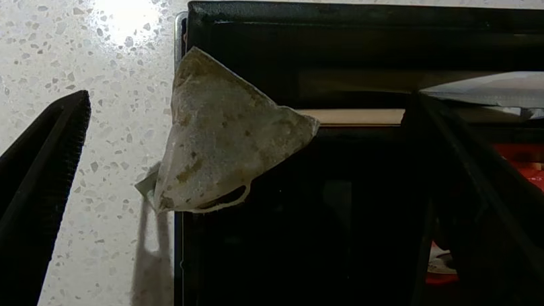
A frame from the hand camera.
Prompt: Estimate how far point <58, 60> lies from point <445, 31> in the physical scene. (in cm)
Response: approximately 16.2 cm

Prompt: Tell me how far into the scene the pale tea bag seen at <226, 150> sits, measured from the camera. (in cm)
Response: approximately 10.9 cm

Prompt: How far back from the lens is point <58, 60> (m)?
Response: approximately 0.191 m

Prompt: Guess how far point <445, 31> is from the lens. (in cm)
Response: approximately 13.5 cm

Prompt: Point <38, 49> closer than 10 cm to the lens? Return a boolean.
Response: false

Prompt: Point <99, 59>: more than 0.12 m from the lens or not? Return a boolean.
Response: true

